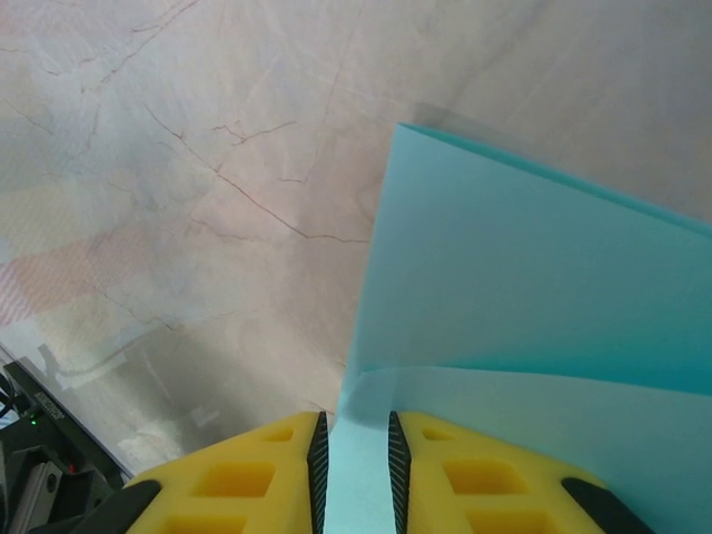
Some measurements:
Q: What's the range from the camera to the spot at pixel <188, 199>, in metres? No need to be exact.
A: about 0.12m
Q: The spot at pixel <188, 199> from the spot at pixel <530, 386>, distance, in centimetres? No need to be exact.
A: about 10cm
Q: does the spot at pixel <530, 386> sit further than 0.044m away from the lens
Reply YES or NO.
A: YES
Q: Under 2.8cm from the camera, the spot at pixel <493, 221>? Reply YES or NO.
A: NO
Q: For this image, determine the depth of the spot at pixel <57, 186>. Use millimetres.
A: about 175mm
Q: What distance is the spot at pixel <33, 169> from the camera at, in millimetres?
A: about 184mm
